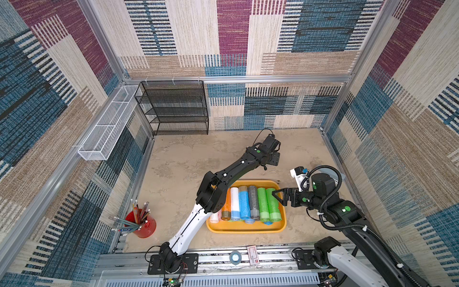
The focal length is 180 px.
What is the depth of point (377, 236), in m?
0.476
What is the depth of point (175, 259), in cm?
63.2
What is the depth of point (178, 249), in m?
0.638
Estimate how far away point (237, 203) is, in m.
0.833
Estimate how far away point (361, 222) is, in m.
0.506
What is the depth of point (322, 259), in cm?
66.7
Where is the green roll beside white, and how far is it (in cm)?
(264, 211), 80.6 cm
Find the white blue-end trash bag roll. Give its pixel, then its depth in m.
(234, 194), 0.862 m
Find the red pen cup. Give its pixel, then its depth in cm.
(138, 220), 78.8 cm
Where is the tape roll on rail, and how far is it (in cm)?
(234, 262), 74.0 cm
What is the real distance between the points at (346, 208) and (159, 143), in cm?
106.3
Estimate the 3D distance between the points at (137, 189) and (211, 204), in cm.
59.5
